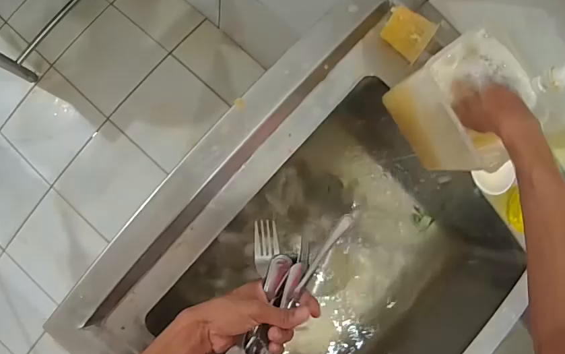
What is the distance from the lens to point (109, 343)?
0.463 m

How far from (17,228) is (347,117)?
113.9 centimetres

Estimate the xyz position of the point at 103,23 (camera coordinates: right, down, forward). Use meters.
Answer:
(-0.593, -0.541, 1.249)

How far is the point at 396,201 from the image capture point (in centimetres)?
75.7

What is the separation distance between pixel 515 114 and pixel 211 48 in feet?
3.672

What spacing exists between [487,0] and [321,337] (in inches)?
24.72

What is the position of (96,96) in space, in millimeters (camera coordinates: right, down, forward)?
(-606, -279, 1254)

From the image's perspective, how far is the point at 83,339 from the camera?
0.452 meters

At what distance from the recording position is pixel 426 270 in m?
0.754

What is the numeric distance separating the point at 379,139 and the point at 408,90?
254 millimetres

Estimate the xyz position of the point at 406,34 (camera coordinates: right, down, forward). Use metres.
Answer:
(0.162, -0.188, 0.500)

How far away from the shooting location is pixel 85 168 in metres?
1.234

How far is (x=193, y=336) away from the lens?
401 millimetres

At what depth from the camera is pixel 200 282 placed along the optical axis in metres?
0.704

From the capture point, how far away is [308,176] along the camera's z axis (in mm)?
751

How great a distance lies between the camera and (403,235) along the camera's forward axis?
0.766m

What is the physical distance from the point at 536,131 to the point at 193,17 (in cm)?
120.6
